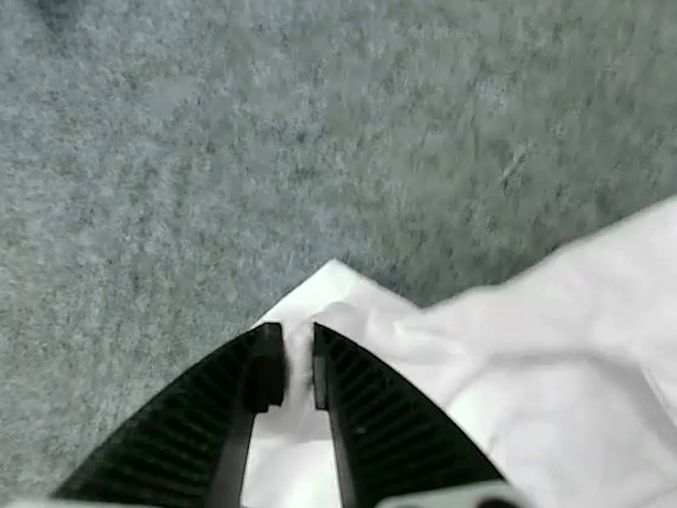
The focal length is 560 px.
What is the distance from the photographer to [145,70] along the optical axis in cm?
20.4

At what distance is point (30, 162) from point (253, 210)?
85 mm

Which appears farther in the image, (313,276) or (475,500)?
(313,276)

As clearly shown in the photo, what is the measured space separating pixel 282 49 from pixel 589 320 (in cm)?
14.5

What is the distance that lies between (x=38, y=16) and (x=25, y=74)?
0.022 meters

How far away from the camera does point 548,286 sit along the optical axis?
0.195m

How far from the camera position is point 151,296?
0.677 feet

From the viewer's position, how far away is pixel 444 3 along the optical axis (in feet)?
0.696

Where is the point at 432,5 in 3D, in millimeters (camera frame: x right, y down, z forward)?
(35, -93, 212)

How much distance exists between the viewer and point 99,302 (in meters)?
0.206

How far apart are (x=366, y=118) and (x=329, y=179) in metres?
0.027

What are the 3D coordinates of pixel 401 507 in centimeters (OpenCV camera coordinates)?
(0.8, 3.4, 7.5)

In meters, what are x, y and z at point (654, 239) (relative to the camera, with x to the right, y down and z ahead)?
(0.104, -0.005, 0.190)

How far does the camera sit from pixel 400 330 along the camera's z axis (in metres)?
0.193

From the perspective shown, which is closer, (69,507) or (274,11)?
(69,507)

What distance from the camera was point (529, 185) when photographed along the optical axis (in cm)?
21.2

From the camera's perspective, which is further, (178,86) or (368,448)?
(178,86)

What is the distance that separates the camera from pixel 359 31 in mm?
210

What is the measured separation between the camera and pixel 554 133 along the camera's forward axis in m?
0.214

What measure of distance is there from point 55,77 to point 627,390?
0.231 m

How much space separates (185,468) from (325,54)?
0.165 m
